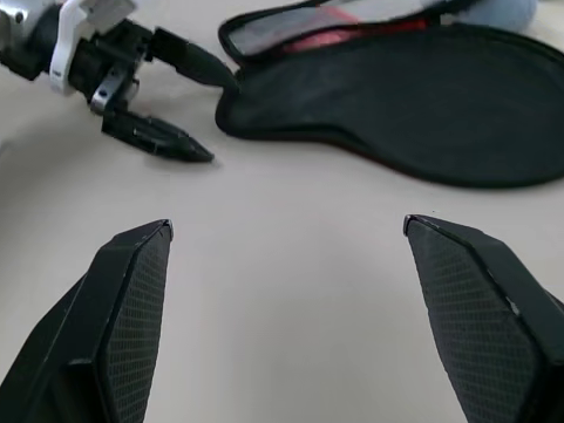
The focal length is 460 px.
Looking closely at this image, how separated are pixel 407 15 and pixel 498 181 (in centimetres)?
19.0

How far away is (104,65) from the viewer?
307 mm

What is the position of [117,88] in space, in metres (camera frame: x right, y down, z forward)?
(-0.114, -0.086, 0.309)

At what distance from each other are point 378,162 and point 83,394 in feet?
0.980

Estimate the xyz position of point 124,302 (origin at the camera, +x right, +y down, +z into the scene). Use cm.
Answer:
(-2.4, 1.4, 6.9)

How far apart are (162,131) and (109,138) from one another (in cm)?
5.7

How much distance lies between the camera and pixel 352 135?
337mm

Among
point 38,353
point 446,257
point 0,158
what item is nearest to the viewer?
point 38,353

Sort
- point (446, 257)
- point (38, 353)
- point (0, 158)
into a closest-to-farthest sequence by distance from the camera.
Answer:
1. point (38, 353)
2. point (446, 257)
3. point (0, 158)

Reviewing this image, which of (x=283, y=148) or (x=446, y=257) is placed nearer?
(x=446, y=257)

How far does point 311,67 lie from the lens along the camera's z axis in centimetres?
39.1

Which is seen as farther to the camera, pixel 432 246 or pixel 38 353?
pixel 432 246

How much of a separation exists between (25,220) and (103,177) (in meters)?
0.059

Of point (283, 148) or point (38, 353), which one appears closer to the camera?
point (38, 353)

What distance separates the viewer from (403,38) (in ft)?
1.346

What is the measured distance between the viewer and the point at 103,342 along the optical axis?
61mm

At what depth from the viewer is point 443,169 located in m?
0.322

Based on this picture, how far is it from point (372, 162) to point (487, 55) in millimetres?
154

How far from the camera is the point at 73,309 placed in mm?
66

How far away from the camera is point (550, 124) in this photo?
0.351 metres

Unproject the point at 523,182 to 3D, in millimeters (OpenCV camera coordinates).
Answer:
(160, -20, 320)

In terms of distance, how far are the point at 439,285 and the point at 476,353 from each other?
0.058 feet

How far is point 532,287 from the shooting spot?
74 mm
